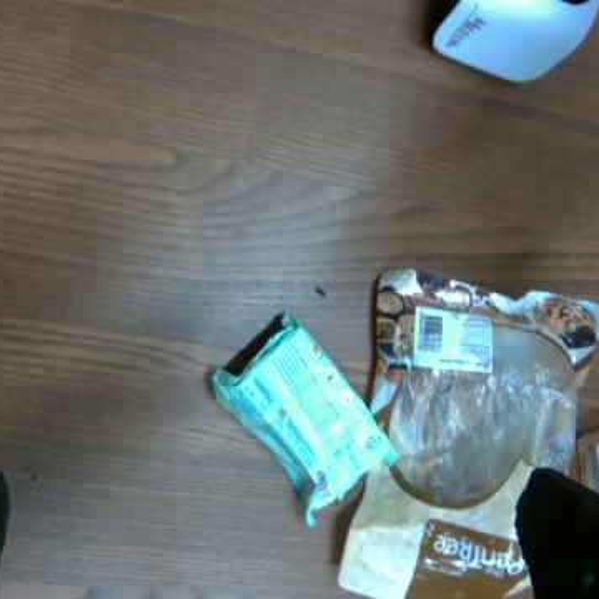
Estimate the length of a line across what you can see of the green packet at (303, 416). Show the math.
Physical span ≈ 6.5 cm
Endpoints: (267, 445), (347, 383)
Apparent span = sqrt((347 - 267)^2 + (445 - 383)^2) = 101 px
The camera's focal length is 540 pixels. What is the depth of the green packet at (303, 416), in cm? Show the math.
Depth = focal length * physical span / apparent span = 540 * 6.5 / 101 = 34.8 cm
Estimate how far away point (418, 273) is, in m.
0.37
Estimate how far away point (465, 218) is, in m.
0.40
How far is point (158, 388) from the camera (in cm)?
35.0
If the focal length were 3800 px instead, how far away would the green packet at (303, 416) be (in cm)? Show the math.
Depth = focal length * physical span / apparent span = 3800 * 6.5 / 101 = 244.6 cm
